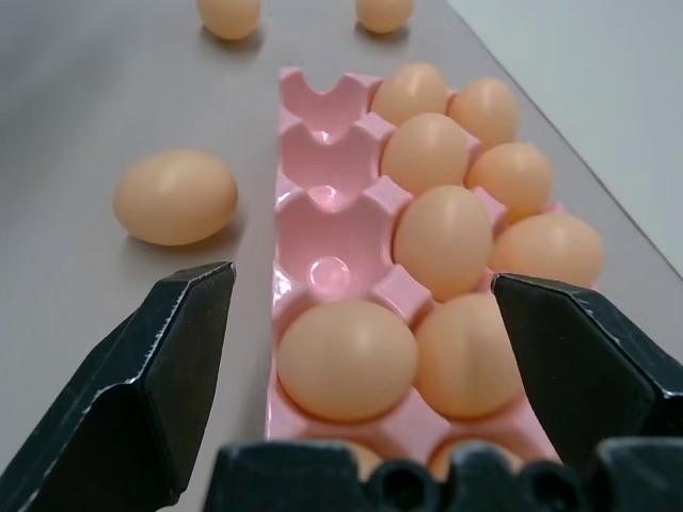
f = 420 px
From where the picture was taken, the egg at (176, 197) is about 6.6 inches away.
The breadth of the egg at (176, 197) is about 1.9 inches.
